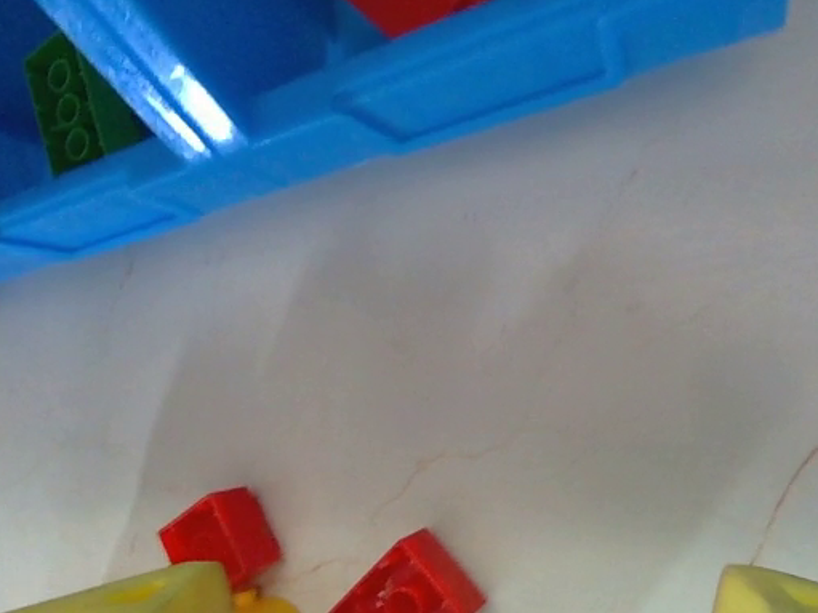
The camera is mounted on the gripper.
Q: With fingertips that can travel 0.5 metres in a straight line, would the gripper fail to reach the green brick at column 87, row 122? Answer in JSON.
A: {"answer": false}
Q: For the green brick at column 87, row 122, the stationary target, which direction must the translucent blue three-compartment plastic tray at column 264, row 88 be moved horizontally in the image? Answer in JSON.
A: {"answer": "left"}
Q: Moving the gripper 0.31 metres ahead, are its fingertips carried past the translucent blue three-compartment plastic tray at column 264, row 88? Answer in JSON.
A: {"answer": true}
